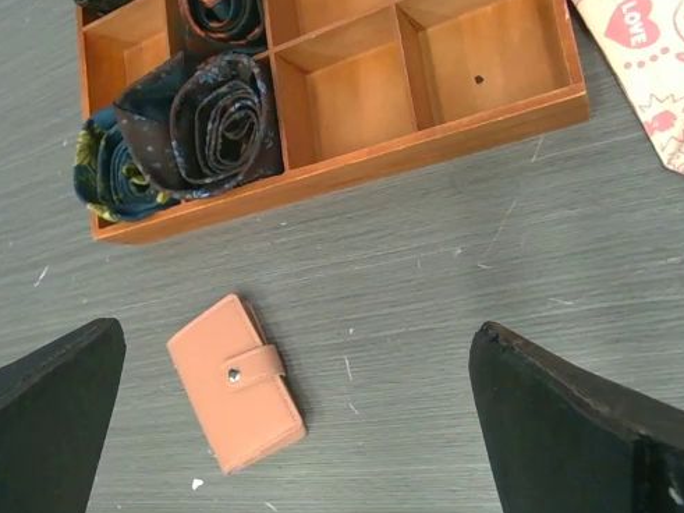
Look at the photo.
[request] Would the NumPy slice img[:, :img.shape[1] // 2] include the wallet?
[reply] Yes.
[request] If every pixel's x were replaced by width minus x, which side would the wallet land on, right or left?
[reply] Right.
